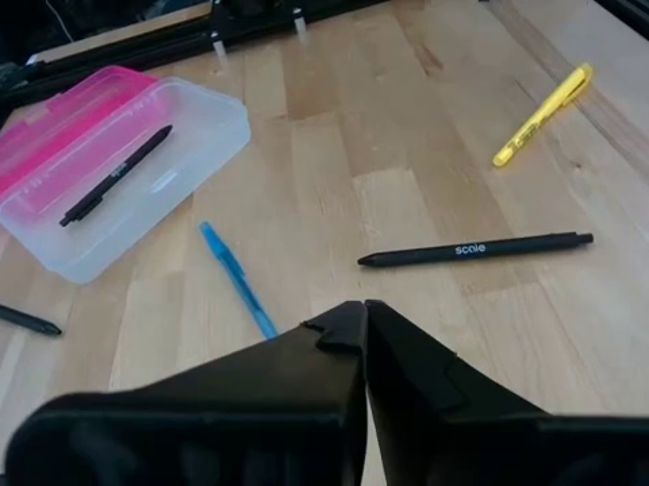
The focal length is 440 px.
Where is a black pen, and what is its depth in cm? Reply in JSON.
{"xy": [118, 177], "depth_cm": 41.4}
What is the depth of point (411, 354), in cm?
7.5
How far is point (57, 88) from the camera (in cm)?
58.4
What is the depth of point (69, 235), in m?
0.386
